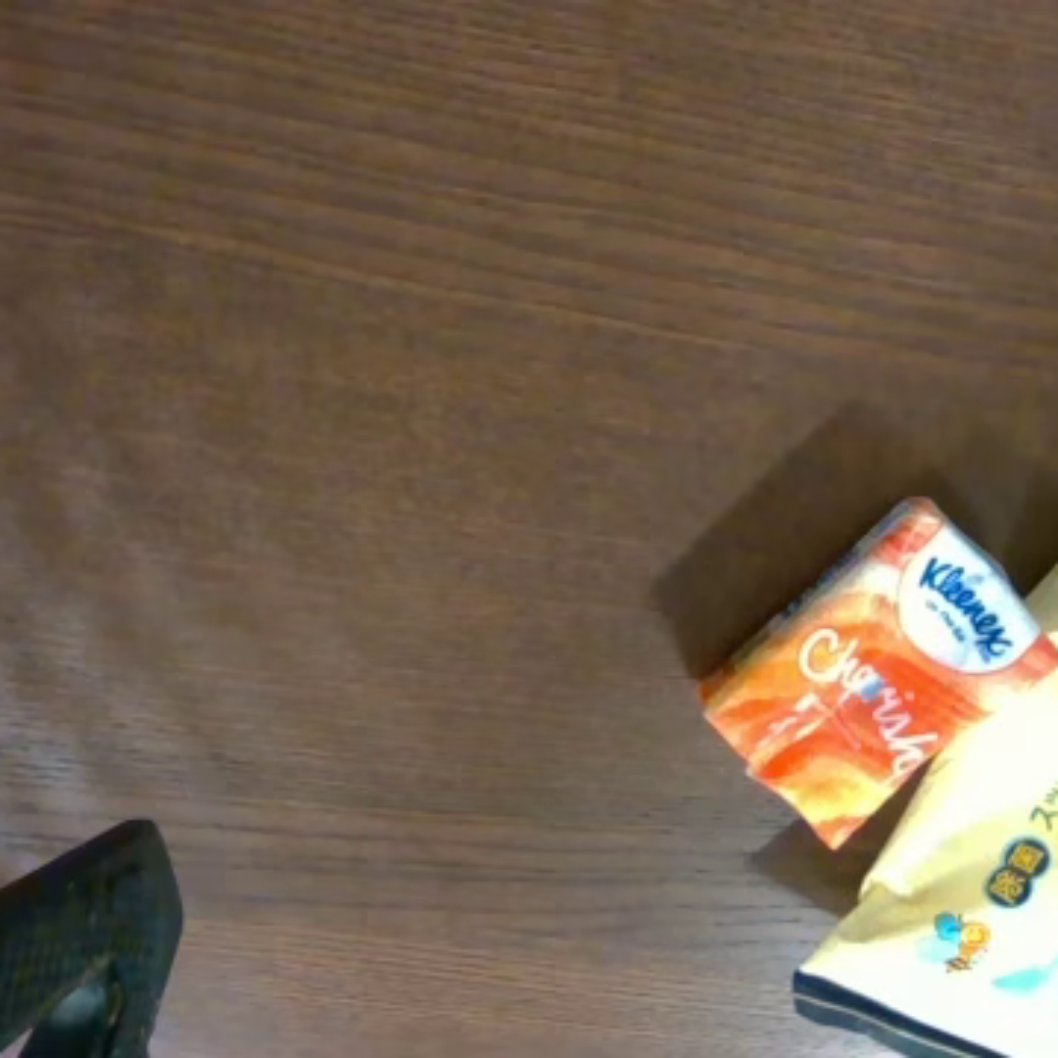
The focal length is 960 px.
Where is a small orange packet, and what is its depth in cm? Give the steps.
Location: (868, 674)
Edges: (759, 779), (996, 569)
Size in pixels = sqrt((996 - 759)^2 + (779 - 569)^2) = 317 px
Real size: about 7.6 cm
Distance from the camera = focal length * real size / size in pixels = 960 * 7.6 / 317 = 23.0 cm
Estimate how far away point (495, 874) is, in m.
0.266
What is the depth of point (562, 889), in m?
0.268
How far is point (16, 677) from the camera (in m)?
0.248
